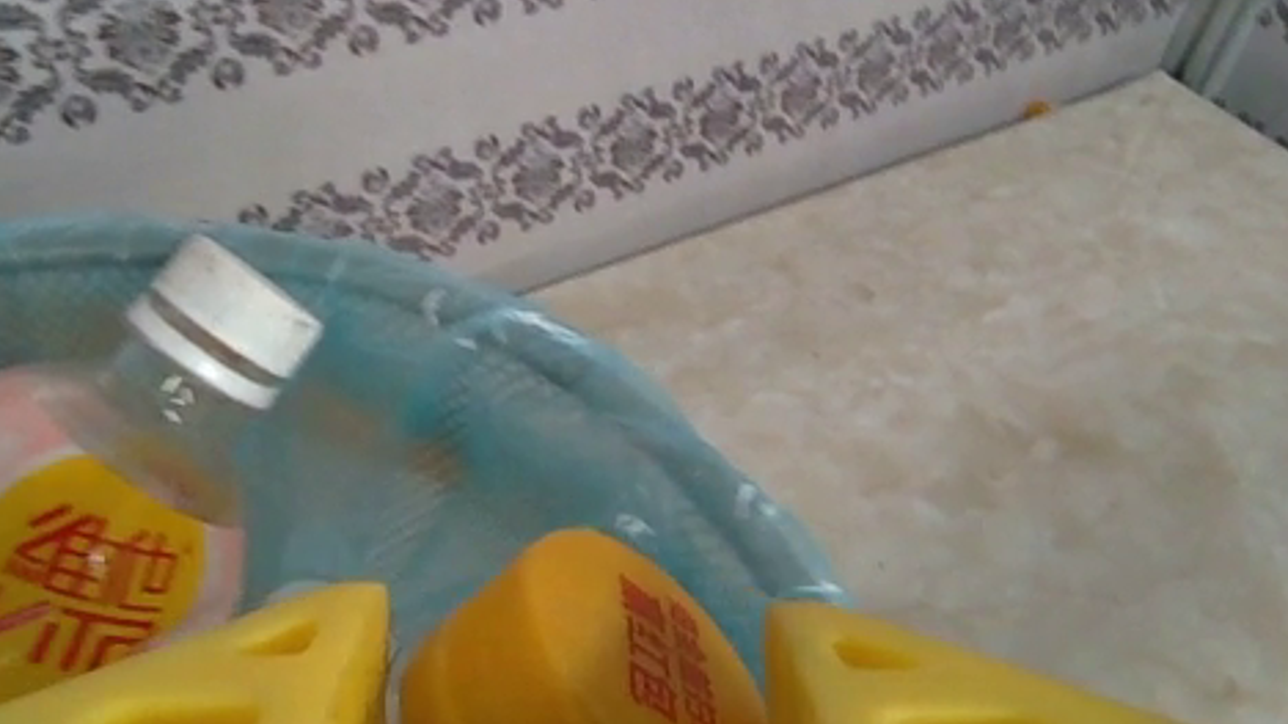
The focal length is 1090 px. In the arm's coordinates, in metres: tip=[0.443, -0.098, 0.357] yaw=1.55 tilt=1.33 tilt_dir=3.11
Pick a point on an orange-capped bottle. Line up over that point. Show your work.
Orange-capped bottle: pixel (584, 708)
Spot straight below the gripper: (579, 649)
Gap right in the image ≈ -0.001 m
Gap up in the image ≈ -0.010 m
Image right, in the arm's axes = (cos(yaw), sin(yaw)) = (cos(1.55), sin(1.55)) = (0.021, 1.000)
Image up, in the arm's axes = (-sin(yaw), cos(yaw)) = (-1.000, 0.021)
Move = gap right · image right + gap up · image up = -0.001 · (0.021, 1.000) + (-0.010) · (-1.000, 0.021) = (0.010, -0.001) m
Target = tip + move = (0.443, -0.098) + (0.010, -0.001) = (0.453, -0.099) m
Distance to move = √(0.010² + (-0.001)²) = 0.010 m
Lined up to begin with (within 0.02 m)? 0.010 < 0.02, so yes
